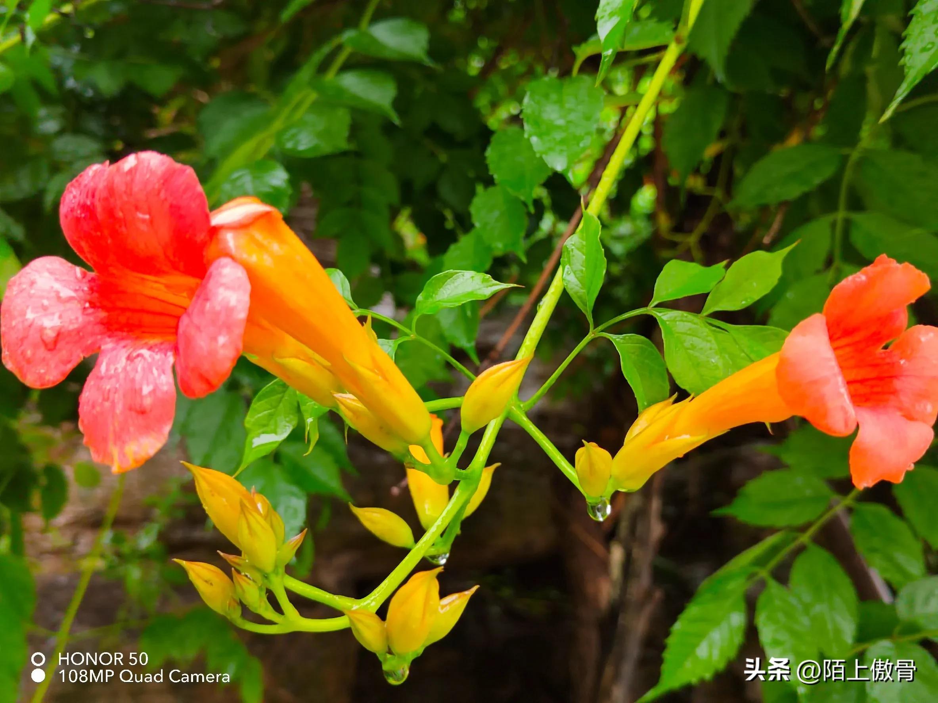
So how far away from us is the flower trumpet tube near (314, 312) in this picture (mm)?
132 mm
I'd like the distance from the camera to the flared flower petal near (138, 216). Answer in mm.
120 mm
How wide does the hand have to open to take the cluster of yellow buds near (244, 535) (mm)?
27 mm
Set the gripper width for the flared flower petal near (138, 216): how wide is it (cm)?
2.6 cm
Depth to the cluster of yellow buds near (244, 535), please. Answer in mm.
141 mm
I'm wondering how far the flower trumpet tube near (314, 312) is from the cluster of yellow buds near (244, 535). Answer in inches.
1.9 in
